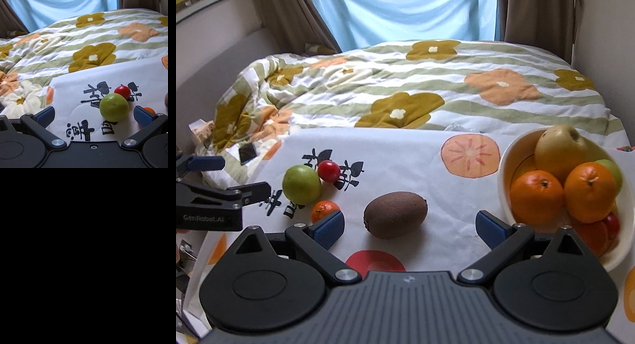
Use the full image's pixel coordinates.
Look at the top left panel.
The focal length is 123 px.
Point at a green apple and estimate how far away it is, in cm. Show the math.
Pixel: (114, 107)
Endpoints: (101, 115), (125, 99)
Apparent size = sqrt((125 - 101)**2 + (115 - 99)**2) = 29 px
True size ~ 4.9 cm
Depth = focal length * true size / apparent size = 123 * 4.9 / 29 = 20.8 cm
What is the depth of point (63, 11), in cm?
128.8
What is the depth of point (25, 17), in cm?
120.5
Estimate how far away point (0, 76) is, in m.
0.67
